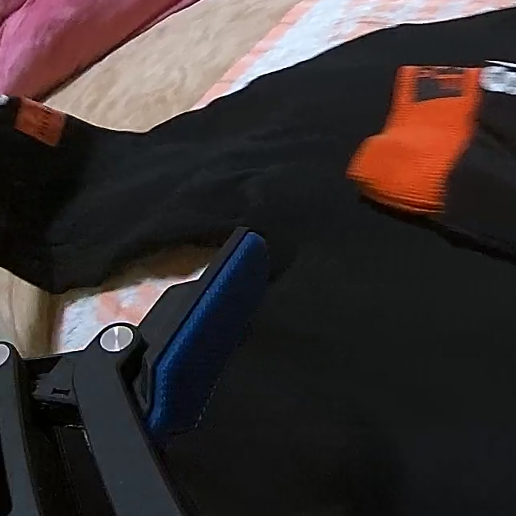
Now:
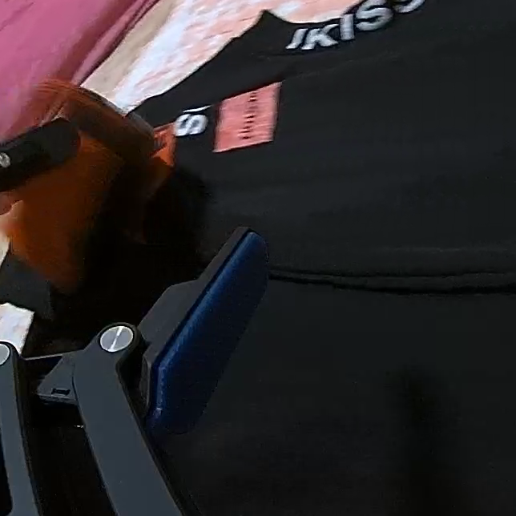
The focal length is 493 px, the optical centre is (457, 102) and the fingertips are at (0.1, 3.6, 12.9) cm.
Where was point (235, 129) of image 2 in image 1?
out of view
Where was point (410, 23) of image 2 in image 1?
out of view
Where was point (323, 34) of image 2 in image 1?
out of view
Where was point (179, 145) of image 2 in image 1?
[488, 101]
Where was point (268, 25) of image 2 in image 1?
out of view
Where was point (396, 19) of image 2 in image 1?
out of view
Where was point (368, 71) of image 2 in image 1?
out of view
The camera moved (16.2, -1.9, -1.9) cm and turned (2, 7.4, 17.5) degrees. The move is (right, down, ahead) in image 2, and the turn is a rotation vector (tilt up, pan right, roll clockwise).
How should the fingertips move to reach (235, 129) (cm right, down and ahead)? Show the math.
Same point in image 1: out of view, so can't triangulate
Depth ~ 27.9 cm
Right of the camera ~ -13.5 cm
Down from the camera ~ 1.7 cm
From the fingertips = (right, down, depth) - fingertips = (-13.5, 1.7, 27.9) - (0.1, 3.6, 12.9) = (-13.6, -1.9, 15.0) cm
Between the fingers? no
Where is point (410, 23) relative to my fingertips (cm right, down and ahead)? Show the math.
Same point in image 1: out of view, so can't triangulate
Depth ~ 28.9 cm
Right of the camera = (x - centre x) * depth / focal length = (410 - 457) * 28.9 / 493 = -2.8 cm
Down from the camera = (y - centre y) * depth / focal length = (23 - 102) * 28.9 / 493 = -4.6 cm
From the fingertips = (right, down, depth) - fingertips = (-2.8, -4.6, 28.9) - (0.1, 3.6, 12.9) = (-2.9, -8.2, 16.0) cm
Between the fingers? no
